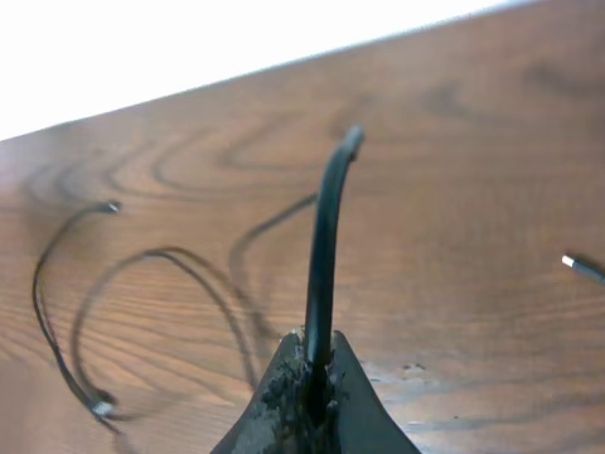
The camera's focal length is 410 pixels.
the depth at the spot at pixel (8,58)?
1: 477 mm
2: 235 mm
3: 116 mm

1

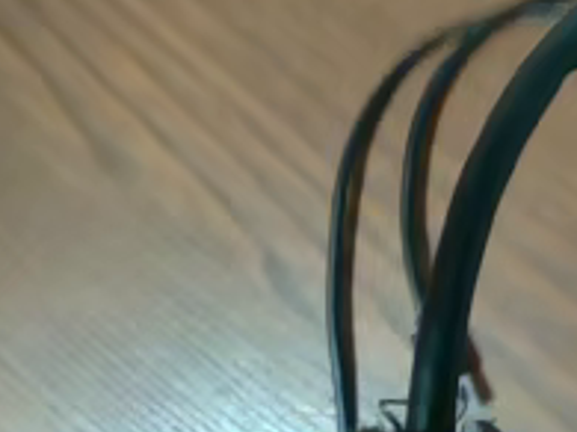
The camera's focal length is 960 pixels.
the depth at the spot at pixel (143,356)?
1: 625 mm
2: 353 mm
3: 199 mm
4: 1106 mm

2

